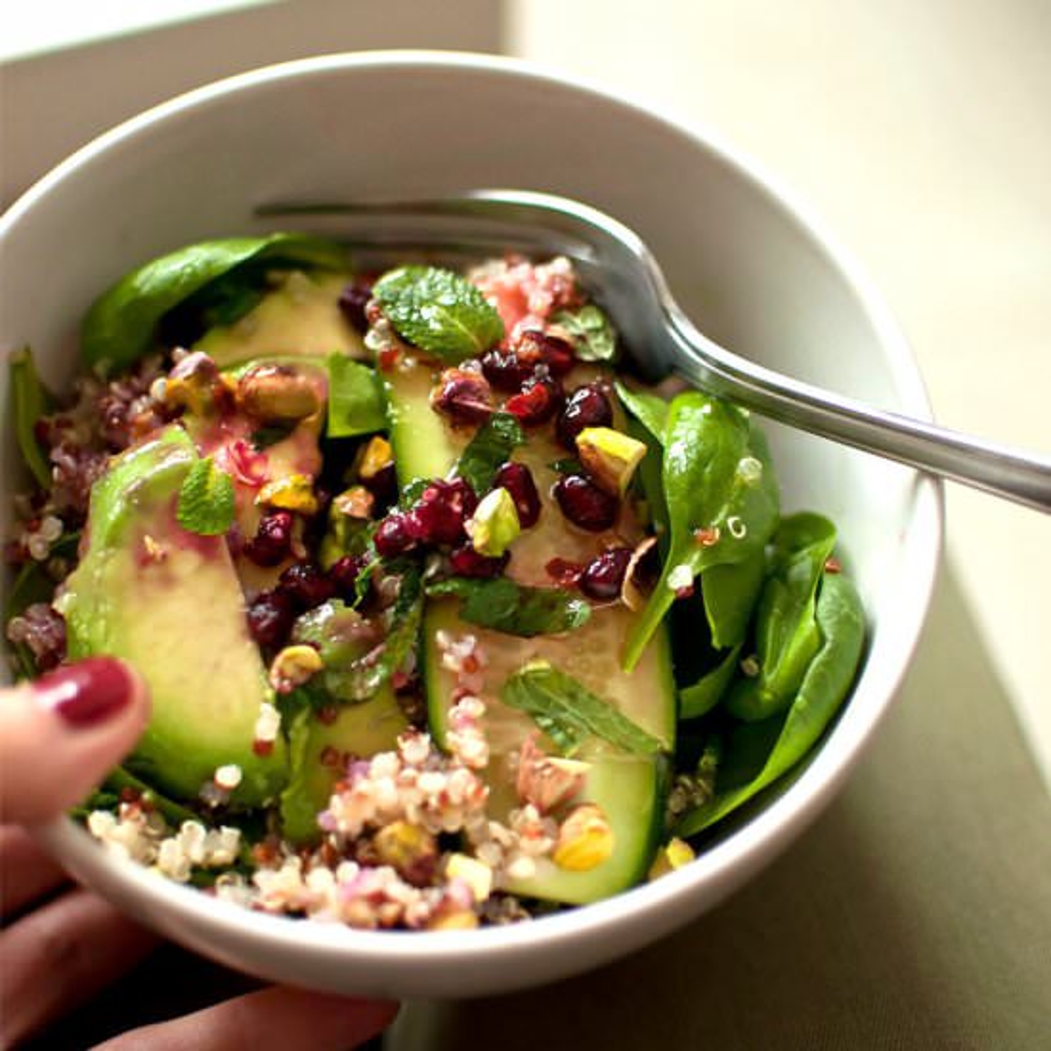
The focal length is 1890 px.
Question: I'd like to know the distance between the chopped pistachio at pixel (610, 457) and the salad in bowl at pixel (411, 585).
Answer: I'd say 3.9 cm.

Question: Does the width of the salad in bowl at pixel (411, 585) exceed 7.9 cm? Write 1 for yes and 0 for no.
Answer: 1

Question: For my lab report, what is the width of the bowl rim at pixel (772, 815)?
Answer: 13.4 cm or so.

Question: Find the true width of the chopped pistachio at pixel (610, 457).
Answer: 0.9 cm wide.

